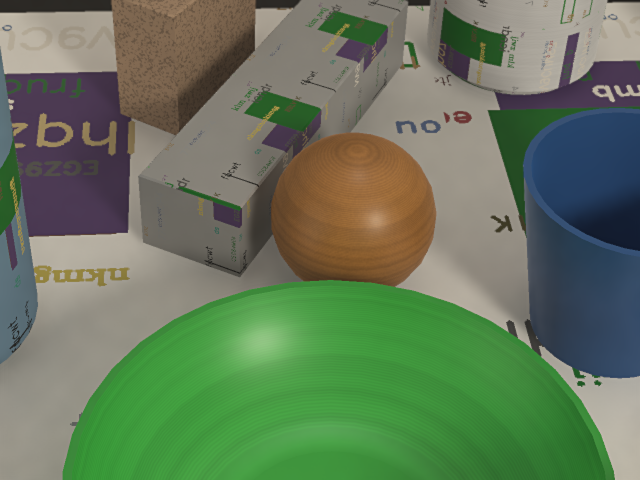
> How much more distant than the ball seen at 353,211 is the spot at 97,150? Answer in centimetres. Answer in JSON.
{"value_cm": 11.2}
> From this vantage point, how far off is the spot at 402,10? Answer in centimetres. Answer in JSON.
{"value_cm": 64.3}
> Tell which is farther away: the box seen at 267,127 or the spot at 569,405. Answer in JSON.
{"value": "box seen at 267,127"}
